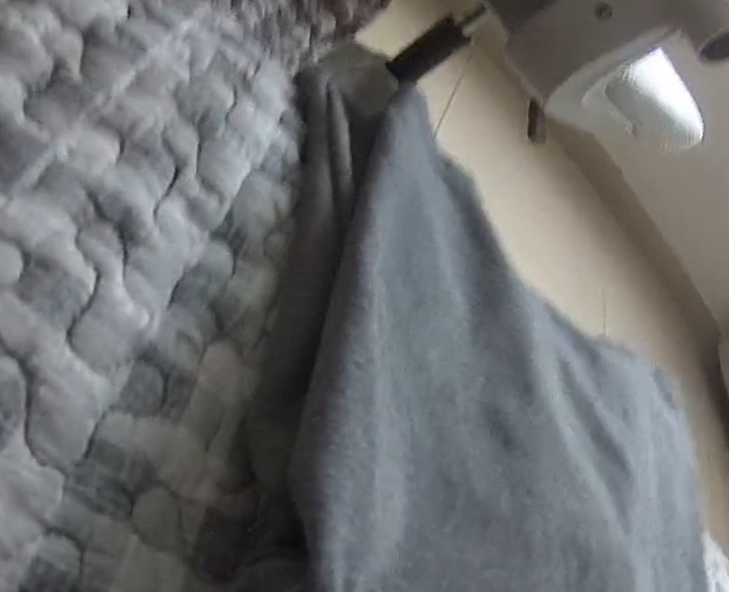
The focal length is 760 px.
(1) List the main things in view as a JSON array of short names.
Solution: ["grey cloth", "quilted grey bedspread", "dark gripper finger", "white device part", "beige floor", "pale wall"]
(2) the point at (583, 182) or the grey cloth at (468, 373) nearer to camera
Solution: That's the grey cloth at (468, 373).
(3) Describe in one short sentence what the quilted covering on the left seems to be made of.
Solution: It seems to be made of soft, padded fabric.
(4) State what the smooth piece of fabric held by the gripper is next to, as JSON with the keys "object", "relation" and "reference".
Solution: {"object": "grey cloth", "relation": "next to", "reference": "quilted bedspread"}
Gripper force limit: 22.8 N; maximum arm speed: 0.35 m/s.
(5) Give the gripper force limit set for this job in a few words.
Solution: 22.8 N
